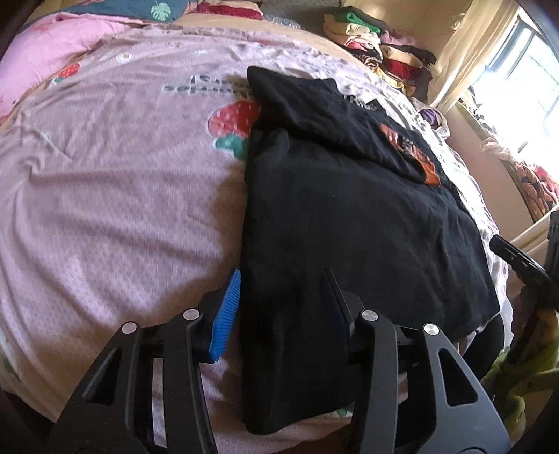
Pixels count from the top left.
### Any idea how far the pale pink bedspread at column 115, row 196 is from the spot at pixel column 264, row 161?
about 11.4 cm

### Quick check: how far is the spot at pixel column 364, row 293 from the spot at pixel column 414, row 313?
about 6.6 cm

### Could you work out the distance between the spot at pixel column 208, row 221 and the spot at pixel column 303, row 156?
about 11.0 cm

### Which would the camera see as farther away: the pale pink bedspread at column 115, row 196 or the spot at pixel column 303, row 156?
the spot at pixel column 303, row 156

### i need the depth for the spot at pixel column 264, row 161
about 15.8 cm

### whether the spot at pixel column 421, row 67 is farther from the viewer than the spot at pixel column 293, row 88
(Y/N)
Y

### How far off is the spot at pixel column 364, row 293 from whoever took this picture?
about 14.6 cm

### depth from camera for the spot at pixel column 414, row 313
about 15.4 cm

